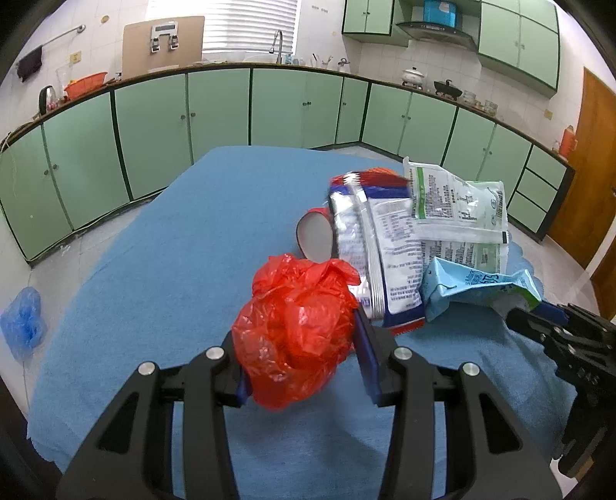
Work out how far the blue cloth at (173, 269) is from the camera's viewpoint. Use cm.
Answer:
That's 18.9 centimetres.
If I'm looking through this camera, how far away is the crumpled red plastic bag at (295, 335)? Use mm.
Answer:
Roughly 79 millimetres from the viewpoint.
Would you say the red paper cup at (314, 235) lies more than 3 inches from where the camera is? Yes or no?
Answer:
yes
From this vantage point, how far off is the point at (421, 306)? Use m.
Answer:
It's 0.156 metres away.
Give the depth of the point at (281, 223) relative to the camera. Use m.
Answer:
Close to 0.256 metres.
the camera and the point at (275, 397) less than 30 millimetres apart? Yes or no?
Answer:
no
